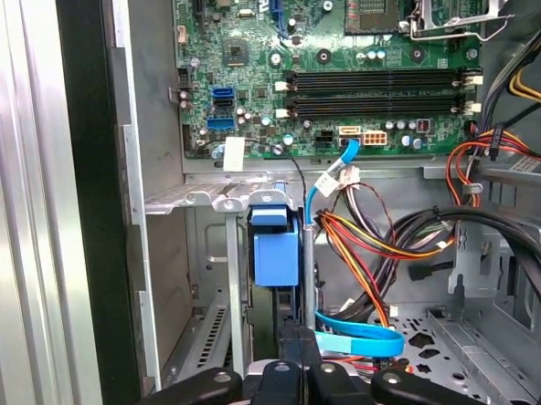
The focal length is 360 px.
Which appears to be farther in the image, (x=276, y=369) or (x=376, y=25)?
(x=376, y=25)

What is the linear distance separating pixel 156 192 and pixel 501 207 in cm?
25.4

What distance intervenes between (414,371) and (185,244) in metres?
0.212

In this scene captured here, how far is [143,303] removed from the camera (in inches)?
6.67

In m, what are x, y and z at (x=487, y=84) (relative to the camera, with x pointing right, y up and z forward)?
(0.181, 0.099, 0.298)

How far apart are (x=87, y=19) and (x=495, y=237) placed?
29.0 centimetres

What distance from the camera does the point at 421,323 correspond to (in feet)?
1.051

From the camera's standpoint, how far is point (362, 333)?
0.226m

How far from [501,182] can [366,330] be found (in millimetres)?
151

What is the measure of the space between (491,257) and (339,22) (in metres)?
0.218

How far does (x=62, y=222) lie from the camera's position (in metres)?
0.342

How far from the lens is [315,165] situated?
1.033 feet

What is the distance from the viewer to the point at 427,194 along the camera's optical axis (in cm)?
31.9

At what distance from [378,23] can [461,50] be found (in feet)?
0.230

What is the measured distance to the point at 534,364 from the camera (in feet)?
0.769

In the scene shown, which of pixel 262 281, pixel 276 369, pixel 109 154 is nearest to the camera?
pixel 276 369

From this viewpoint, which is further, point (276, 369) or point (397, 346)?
point (397, 346)

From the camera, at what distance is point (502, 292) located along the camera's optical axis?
0.323m

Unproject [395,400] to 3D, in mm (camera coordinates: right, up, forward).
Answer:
(32, -52, 92)

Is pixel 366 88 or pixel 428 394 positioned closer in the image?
pixel 428 394

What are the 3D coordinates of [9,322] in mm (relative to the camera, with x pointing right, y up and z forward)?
(-261, -120, 357)

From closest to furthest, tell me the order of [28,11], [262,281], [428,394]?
[428,394], [262,281], [28,11]

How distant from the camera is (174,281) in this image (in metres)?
0.281
